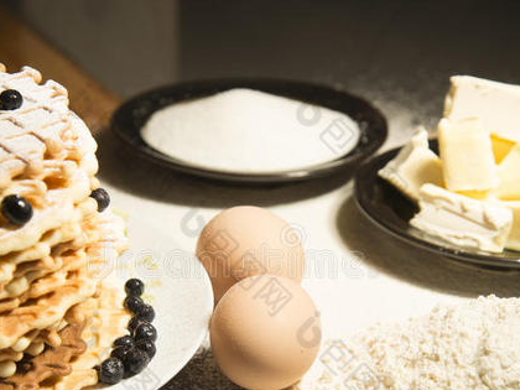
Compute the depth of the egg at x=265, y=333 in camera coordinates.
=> 0.460 meters
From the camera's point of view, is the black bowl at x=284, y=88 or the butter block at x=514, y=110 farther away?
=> the black bowl
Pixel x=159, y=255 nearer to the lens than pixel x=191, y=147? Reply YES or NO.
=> YES
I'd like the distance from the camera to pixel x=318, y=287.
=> 0.552 meters
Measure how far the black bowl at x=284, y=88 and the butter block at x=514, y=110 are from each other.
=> 0.170 meters
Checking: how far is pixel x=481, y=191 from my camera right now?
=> 0.559 meters
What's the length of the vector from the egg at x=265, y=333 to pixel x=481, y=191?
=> 0.159 meters
